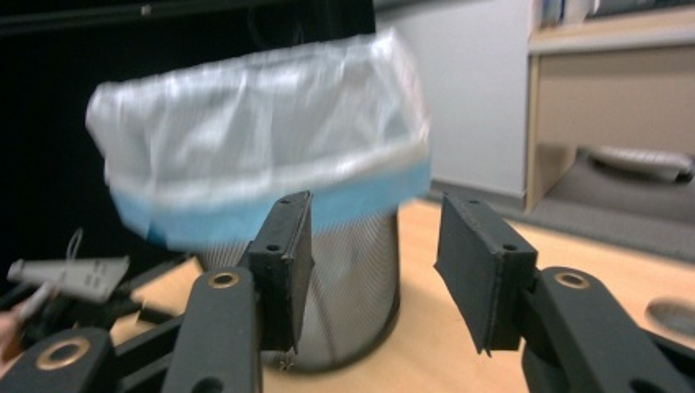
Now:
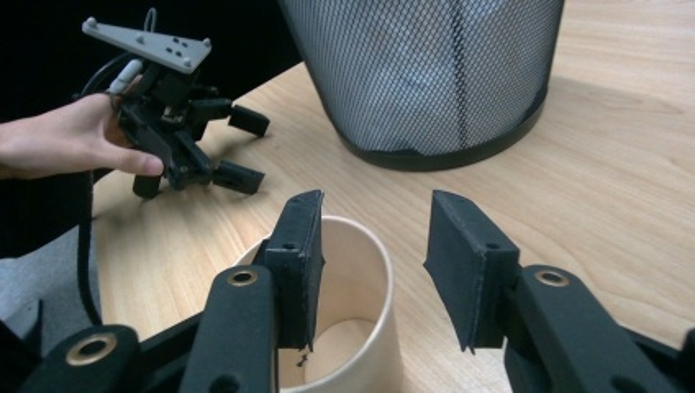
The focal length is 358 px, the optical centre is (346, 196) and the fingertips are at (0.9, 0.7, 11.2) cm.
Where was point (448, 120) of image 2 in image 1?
[319, 342]
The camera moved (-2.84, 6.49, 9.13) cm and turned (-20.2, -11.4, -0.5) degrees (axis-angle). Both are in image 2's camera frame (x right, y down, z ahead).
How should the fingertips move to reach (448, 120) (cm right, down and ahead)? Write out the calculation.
Same point in image 1: (319, 342)
Lens distortion: small
With the camera's turn undone = (319, 342) rotated by (20.2, 11.4, 0.5) degrees = (390, 208)
Disparity in y = 208 − 120 = 88 px
Pixels from centre = 208 − 196 = 12 px
Depth = (focal length × move down − pixels from centre × move ahead) / disparity = (358 × 6.49 − 12 × 9.13) / 88 = (2323.42 − 109.56) / 88 = 2213.86 / 88 = 25.2 cm
Right of the camera = (x − centre x) × depth / focal length = (448 − 346) × 25.2 / 358 = 7.2 cm
Down from the camera = (y − centre y) × depth / focal length = (120 − 196) × 25.2 / 358 = -5.3 cm
Offset = (right, down, depth) − fingertips = (7.2, -5.3, 25.2) − (0.9, 0.7, 11.2) = (6.3, -6.0, 14.0) cm
If I closed now, would that point be between the fingertips? no
